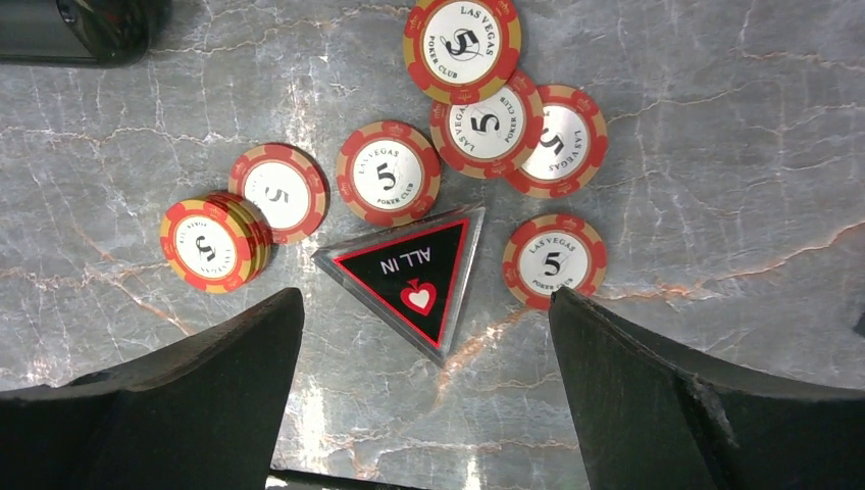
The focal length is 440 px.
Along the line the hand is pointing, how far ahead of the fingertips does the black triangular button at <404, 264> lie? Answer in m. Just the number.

0.022

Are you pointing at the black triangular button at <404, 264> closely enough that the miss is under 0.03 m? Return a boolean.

True

